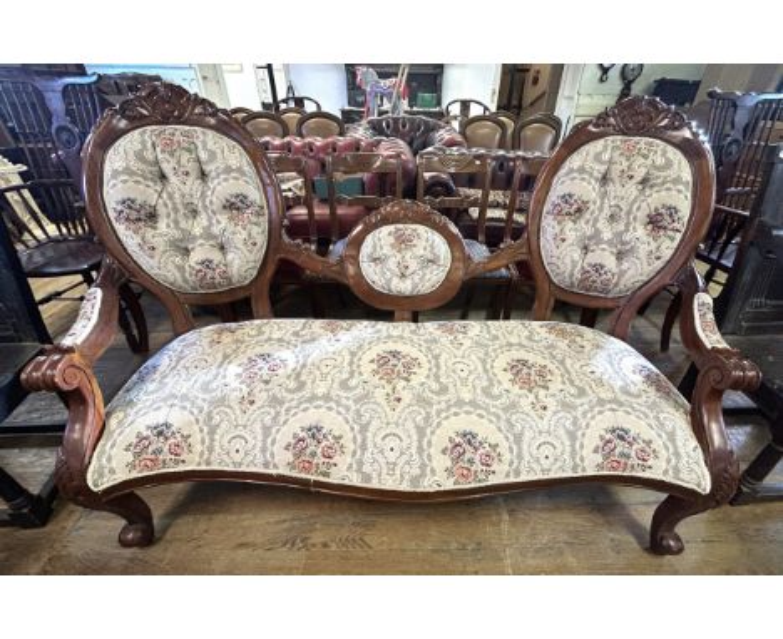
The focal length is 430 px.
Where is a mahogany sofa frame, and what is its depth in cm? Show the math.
Position in the image: (203, 114)
Opposite edges: (52, 345), (755, 370)
Apparent size = sqrt((755 - 52)^2 + (370 - 345)^2) = 703 px
Real size ≈ 168.1 cm
Depth = focal length * real size / apparent size = 430 * 168.1 / 703 = 102.8 cm
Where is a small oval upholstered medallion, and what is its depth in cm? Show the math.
Position in the image: (405, 260)
Opposite edges: (360, 258), (450, 260)
Apparent size = sqrt((450 - 360)^2 + (260 - 258)^2) = 90 px
Real size ≈ 24.6 cm
Depth = focal length * real size / apparent size = 430 * 24.6 / 90 = 117.5 cm
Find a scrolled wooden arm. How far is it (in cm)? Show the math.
Position in the image: (711, 382)
Opposite edges: (691, 263), (726, 500)
Apparent size = sqrt((726 - 691)^2 + (500 - 263)^2) = 240 px
Real size ≈ 48.9 cm
Depth = focal length * real size / apparent size = 430 * 48.9 / 240 = 87.6 cm
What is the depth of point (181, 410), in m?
0.911
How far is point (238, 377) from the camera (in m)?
0.979
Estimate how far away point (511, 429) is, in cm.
89.6
